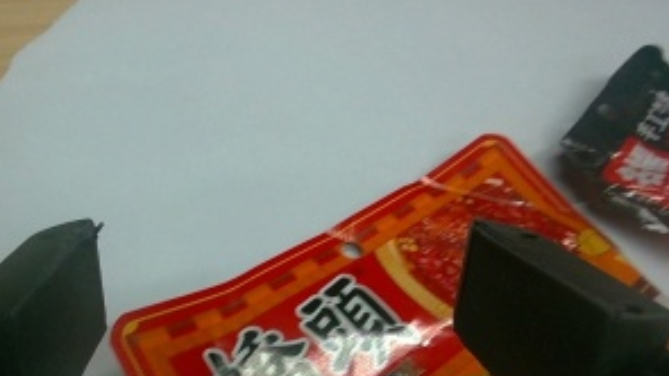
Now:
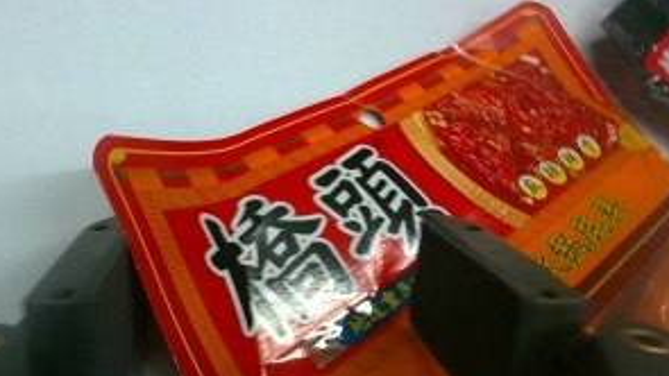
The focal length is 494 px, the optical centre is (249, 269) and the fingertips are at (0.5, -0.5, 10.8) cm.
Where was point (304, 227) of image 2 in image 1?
[290, 351]
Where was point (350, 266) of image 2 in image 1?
out of view
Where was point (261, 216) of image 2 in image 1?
[256, 343]
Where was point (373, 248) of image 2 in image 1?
[347, 364]
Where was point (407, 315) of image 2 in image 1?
out of view
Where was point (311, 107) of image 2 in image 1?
[300, 246]
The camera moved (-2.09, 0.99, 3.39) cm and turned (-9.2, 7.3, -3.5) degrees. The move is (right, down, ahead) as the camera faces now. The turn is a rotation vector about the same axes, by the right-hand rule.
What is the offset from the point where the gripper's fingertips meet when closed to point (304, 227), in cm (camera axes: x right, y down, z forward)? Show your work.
Same point in image 1: (290, 351)
Lens distortion: small
Corrected for the turn = (290, 351) rotated by (9.2, -7.3, 3.5) degrees = (224, 271)
Parallax in x = 224 − 304 = -80 px
Pixels from centre = 224 − 249 = -25 px
Depth = (focal length × move right − pixels from centre × move ahead) / parallax = (494 × (-2.09) − (-25) × 3.39) / (-80) = (-1032.46 − (-84.75)) / (-80) = -947.71 / (-80) = 11.8 cm
Right of the camera = (x − centre x) × depth / focal length = (304 − 249) × 11.8 / 494 = 1.3 cm
Down from the camera = (y − centre y) × depth / focal length = (227 − 269) × 11.8 / 494 = -1.0 cm
Offset = (right, down, depth) − fingertips = (1.3, -1.0, 11.8) − (0.5, -0.5, 10.8) = (0.8, -0.5, 1.0) cm
Is that point where the fingertips would close? maybe
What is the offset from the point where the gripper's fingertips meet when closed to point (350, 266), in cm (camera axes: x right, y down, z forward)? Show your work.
Same point in image 1: out of view, so can't triangulate
Depth ≈ 11.8 cm
Right of the camera = (x − centre x) × depth / focal length = (350 − 249) × 11.8 / 494 = 2.4 cm
Down from the camera = (y − centre y) × depth / focal length = (266 − 269) × 11.8 / 494 = -0.1 cm
Offset = (right, down, depth) − fingertips = (2.4, -0.1, 11.8) − (0.5, -0.5, 10.8) = (1.9, 0.4, 1.0) cm
Is that point where the fingertips would close? maybe
